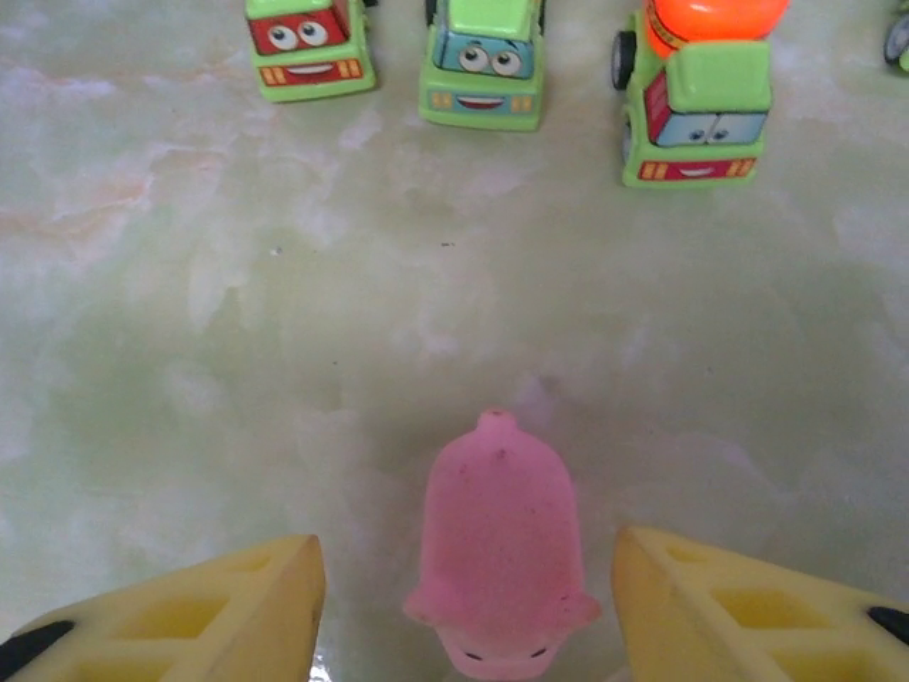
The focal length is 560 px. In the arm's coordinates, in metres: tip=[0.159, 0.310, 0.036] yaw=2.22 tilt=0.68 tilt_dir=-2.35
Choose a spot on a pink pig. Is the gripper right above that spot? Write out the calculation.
Pink pig: at (500, 554)
Going straight down, the gripper lands at: (470, 556)
Offset right in the image ≈ 0.006 m
Offset up in the image ≈ 0.001 m
Image right, in the arm's axes = (cos(yaw), sin(yaw)) = (cos(2.22), sin(2.22)) = (-0.605, 0.797)
Image up, in the arm's axes = (-sin(yaw), cos(yaw)) = (-0.797, -0.605)
Move = offset right × image right + offset up × image up = 0.006 × (-0.605, 0.797) + 0.001 × (-0.797, -0.605) = (-0.004, 0.004) m
Target = tip + move = (0.159, 0.310) + (-0.004, 0.004) = (0.155, 0.314) m
Distance to move = √((-0.004)² + 0.004²) = 0.006 m
Lined up (within 0.02 m)? 0.006 < 0.02, so yes
